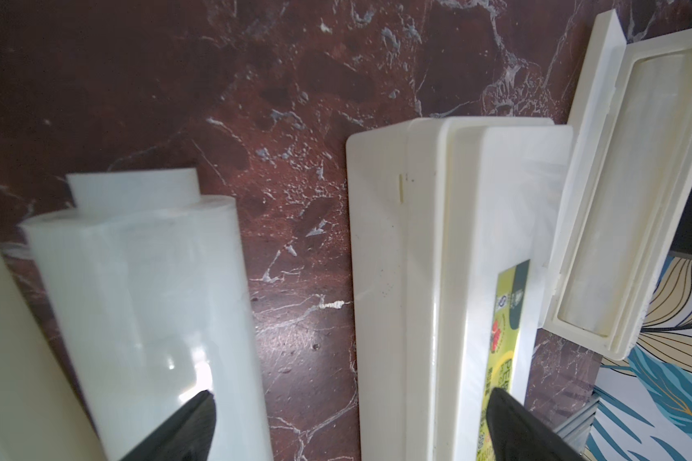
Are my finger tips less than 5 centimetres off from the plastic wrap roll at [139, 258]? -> No
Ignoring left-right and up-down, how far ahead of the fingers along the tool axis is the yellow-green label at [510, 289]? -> Something like 2.1 inches.
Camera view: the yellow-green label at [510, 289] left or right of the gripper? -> Hmm, right.
